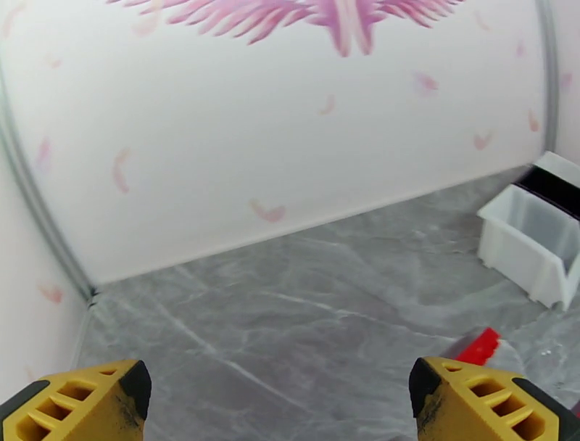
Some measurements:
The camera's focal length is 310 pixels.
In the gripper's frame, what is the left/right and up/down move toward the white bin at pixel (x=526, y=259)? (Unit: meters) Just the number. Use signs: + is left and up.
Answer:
-0.311, -0.078
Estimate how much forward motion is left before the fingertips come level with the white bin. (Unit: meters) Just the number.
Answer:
0.174
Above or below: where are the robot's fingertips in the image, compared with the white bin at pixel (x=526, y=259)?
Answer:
below
